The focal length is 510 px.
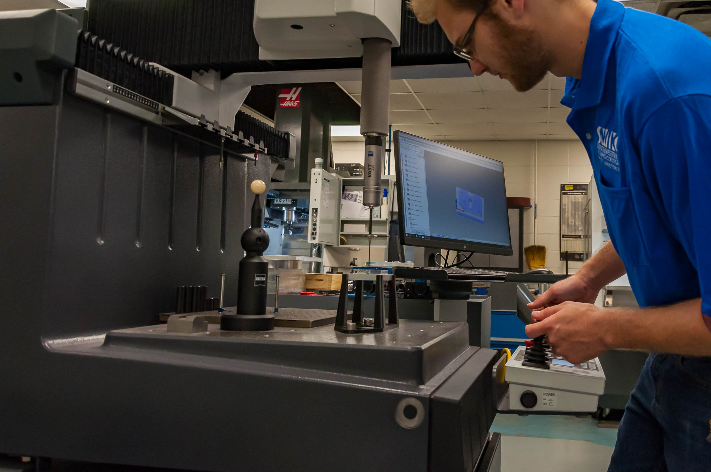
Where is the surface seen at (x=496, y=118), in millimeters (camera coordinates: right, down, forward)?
(1760, -1462, 6324)

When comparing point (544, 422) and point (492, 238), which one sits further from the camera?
point (544, 422)

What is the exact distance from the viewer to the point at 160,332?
63 centimetres

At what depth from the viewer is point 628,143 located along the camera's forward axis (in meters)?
0.59

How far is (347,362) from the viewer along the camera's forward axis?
0.55 m

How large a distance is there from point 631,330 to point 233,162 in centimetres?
76

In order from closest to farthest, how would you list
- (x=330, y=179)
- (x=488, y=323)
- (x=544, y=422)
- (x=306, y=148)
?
1. (x=488, y=323)
2. (x=544, y=422)
3. (x=330, y=179)
4. (x=306, y=148)

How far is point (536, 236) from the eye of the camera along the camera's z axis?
23.1 ft

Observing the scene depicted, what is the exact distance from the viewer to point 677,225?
554mm

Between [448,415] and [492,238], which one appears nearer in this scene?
[448,415]

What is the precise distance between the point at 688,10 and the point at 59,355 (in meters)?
4.57

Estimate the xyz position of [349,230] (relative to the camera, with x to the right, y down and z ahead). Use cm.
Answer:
(-5, -5, 448)

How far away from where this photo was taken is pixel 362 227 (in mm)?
4449

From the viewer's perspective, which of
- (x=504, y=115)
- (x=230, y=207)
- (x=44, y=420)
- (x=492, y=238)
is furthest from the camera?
(x=504, y=115)

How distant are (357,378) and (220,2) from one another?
85cm

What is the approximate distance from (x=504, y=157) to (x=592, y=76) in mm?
6939

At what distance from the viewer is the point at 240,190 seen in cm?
104

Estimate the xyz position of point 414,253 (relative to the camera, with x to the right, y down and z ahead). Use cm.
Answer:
(43, 13, 370)

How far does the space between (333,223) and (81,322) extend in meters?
3.36

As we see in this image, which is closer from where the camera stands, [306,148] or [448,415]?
[448,415]

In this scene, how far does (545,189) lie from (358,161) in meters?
2.74

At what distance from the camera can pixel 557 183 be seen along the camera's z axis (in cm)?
710

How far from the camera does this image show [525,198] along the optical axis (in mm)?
6621
